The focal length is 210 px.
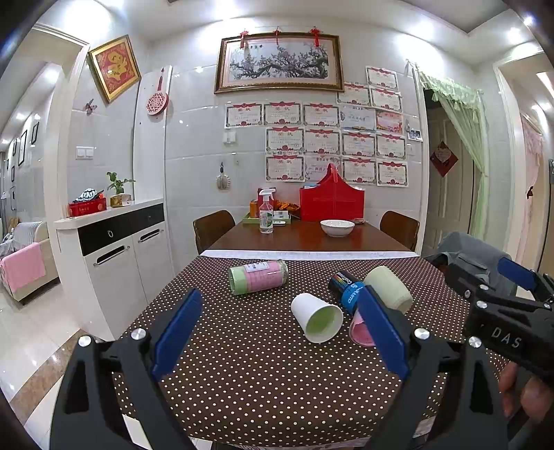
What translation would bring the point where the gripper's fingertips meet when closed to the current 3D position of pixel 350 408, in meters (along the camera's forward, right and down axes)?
(0.061, 0.093, 0.192)

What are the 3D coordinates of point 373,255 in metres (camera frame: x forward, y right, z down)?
(0.725, 0.350, 0.088)

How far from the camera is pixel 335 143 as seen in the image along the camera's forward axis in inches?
55.80

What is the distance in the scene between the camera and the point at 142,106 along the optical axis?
135.6 cm

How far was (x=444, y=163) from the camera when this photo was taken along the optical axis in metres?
1.860

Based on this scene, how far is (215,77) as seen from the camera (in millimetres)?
1316

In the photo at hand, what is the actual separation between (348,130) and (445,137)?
1.534m

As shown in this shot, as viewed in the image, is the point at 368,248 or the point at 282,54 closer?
the point at 368,248

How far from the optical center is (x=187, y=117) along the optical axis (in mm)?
1413

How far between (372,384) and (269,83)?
1.731m

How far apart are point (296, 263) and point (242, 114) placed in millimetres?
1254

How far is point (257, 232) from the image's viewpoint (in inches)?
42.56

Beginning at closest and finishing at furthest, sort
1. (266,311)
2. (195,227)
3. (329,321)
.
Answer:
1. (329,321)
2. (266,311)
3. (195,227)

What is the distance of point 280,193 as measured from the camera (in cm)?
152.7

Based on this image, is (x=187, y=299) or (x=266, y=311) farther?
(x=266, y=311)

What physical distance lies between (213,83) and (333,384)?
187.2cm

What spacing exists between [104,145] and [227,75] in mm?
1102

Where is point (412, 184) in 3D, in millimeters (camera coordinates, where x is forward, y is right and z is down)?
(1445, 1078, -380)

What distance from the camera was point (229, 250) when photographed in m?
0.805

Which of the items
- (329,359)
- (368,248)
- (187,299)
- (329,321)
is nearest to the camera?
(187,299)

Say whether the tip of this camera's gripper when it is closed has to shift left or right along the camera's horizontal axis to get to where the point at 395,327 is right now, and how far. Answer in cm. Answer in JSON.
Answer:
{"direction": "right", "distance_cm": 5.0}

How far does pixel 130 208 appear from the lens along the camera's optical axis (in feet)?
3.740

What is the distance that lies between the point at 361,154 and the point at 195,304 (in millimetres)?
1596

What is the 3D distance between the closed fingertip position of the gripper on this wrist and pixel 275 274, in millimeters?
375

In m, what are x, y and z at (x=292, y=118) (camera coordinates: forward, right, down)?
(1.389, 0.102, -0.817)

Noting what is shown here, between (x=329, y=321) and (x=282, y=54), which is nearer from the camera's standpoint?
(x=329, y=321)

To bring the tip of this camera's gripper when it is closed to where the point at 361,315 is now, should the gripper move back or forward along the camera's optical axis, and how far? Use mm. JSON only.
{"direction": "back", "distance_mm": 22}
